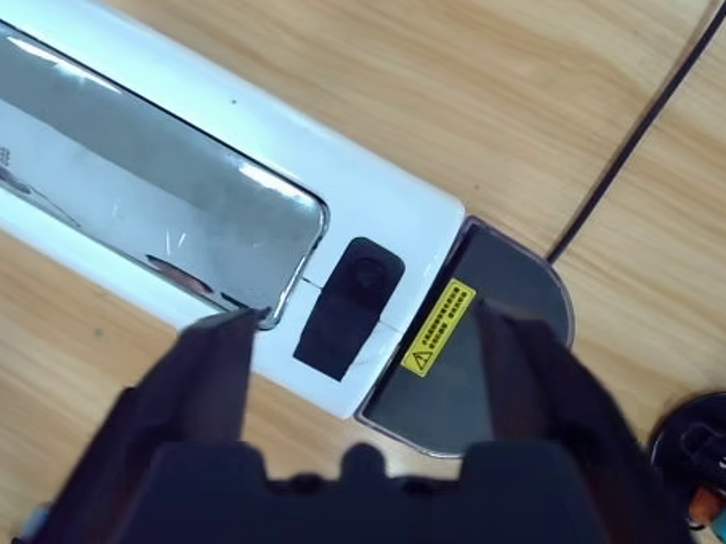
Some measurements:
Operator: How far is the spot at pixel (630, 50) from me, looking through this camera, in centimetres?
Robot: Around 35.6 cm.
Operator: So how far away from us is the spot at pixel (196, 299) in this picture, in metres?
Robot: Around 0.166 m.
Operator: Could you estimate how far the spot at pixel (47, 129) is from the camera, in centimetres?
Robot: Around 16.3 cm.
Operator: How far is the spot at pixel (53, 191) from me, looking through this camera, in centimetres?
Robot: Around 16.6 cm.
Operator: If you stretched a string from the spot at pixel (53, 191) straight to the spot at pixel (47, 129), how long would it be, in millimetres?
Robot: Around 20 mm.
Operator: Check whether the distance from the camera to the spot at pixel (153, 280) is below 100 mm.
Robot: No.
